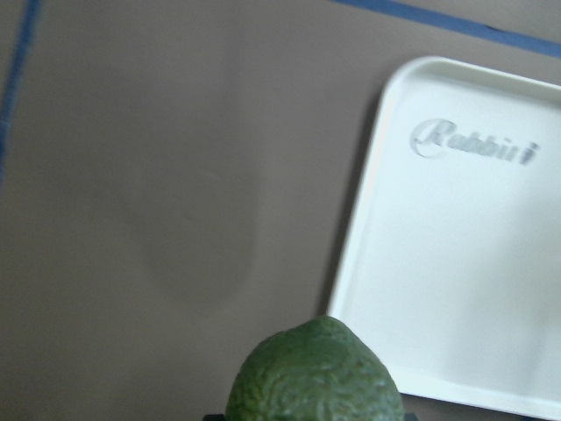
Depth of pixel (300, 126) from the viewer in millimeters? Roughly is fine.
276 millimetres
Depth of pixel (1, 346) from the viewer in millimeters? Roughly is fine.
274 millimetres
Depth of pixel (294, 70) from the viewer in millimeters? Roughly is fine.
274 millimetres
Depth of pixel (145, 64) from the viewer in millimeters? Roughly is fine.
270 millimetres
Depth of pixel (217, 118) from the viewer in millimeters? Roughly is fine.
273 millimetres
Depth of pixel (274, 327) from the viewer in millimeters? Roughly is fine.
281 millimetres
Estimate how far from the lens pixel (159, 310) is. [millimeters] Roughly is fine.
278 millimetres
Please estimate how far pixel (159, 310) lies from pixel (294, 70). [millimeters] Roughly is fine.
186 millimetres
